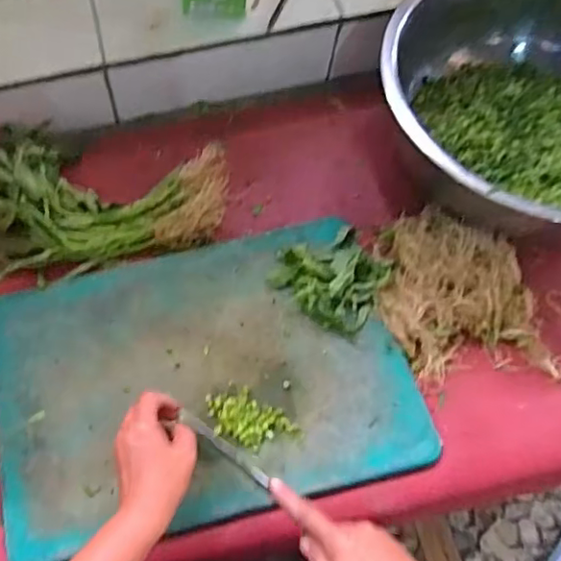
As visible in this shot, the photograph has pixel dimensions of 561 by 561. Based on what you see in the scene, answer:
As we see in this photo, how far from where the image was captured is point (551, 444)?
2.213ft

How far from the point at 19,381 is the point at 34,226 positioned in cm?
18.0

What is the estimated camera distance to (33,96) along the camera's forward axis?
0.726 metres

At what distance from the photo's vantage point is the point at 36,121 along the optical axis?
29.62 inches

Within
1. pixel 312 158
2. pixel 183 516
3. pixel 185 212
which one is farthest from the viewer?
pixel 312 158

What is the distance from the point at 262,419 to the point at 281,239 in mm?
215

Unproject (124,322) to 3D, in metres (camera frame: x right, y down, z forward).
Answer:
(-0.184, 0.048, 0.670)

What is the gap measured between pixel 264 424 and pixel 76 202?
13.77 inches

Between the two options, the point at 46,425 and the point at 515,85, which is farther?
the point at 515,85

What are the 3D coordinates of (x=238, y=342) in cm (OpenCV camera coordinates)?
(-5.3, 6.8, 66.8)

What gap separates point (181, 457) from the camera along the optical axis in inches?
21.36

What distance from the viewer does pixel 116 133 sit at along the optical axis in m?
0.793

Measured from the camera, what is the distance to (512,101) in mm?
761

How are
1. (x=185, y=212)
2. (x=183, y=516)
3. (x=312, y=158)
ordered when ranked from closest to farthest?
(x=183, y=516), (x=185, y=212), (x=312, y=158)

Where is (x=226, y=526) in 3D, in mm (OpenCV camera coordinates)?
(-60, 246, 603)

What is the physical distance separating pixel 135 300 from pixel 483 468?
0.408 m

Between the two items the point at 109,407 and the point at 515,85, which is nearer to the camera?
the point at 109,407

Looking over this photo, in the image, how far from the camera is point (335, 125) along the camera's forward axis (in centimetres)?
79.4

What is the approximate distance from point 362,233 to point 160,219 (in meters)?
0.245

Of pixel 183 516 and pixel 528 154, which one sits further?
pixel 528 154

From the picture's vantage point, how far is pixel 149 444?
0.530 metres

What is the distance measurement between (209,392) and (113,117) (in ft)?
1.315

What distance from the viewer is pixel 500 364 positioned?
2.281 feet
